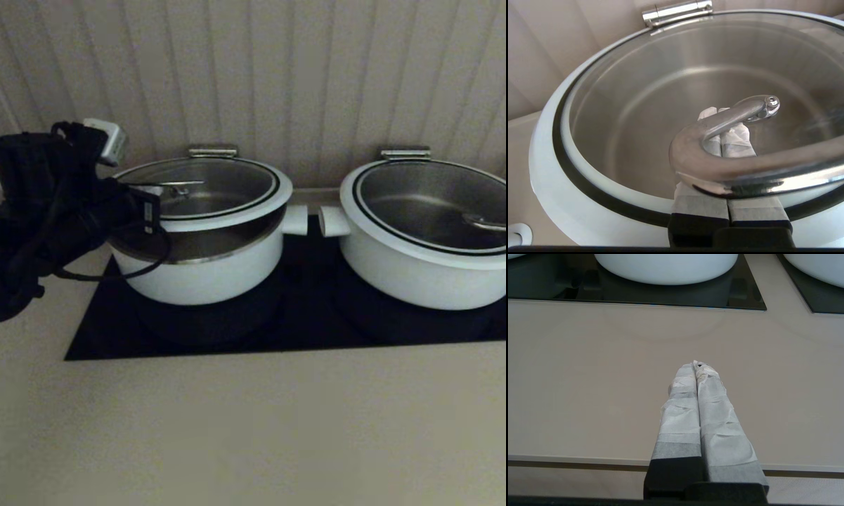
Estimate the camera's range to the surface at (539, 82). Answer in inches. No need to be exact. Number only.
17
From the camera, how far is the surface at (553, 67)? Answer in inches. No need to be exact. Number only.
16
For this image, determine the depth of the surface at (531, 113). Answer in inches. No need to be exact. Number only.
18
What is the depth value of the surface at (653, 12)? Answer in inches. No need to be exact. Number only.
14
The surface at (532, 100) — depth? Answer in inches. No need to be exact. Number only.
18
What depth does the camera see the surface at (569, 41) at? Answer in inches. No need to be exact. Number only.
15
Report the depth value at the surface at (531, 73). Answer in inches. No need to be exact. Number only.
16
